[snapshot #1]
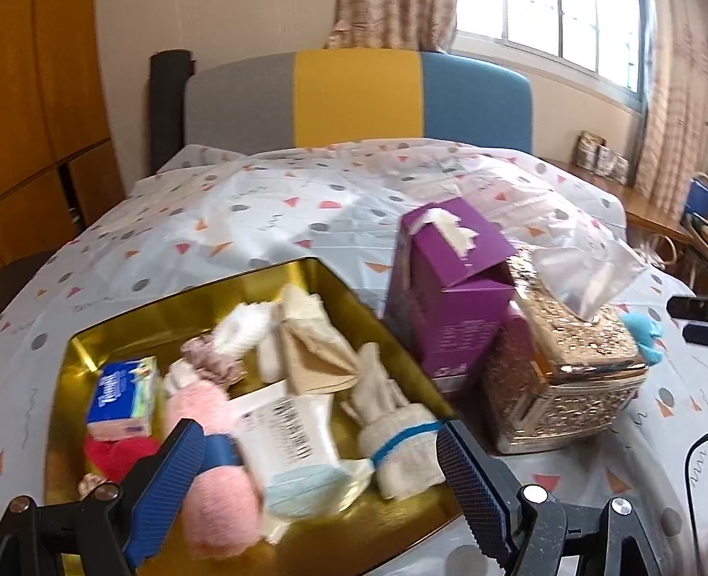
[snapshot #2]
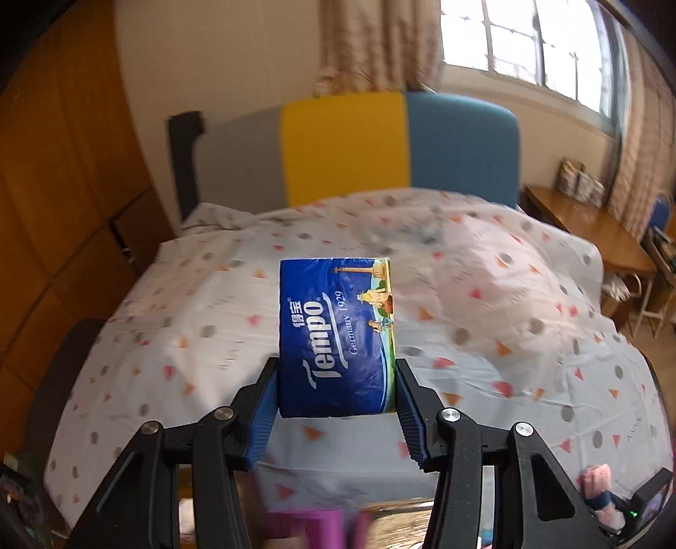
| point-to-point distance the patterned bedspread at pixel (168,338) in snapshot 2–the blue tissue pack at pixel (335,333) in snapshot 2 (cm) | 48.1 |
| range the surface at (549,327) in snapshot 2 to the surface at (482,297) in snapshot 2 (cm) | 13.9 |
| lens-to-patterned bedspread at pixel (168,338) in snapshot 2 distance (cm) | 44.3 |
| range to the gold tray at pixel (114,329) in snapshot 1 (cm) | 27.6 |
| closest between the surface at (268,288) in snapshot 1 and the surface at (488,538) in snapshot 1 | surface at (488,538) in snapshot 1 |
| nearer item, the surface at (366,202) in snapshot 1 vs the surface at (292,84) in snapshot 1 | surface at (366,202) in snapshot 1 |
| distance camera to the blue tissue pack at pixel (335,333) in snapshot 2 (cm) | 10.8 |
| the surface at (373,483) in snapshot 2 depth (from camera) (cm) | 26.2 |
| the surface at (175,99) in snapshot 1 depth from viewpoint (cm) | 93.6 |
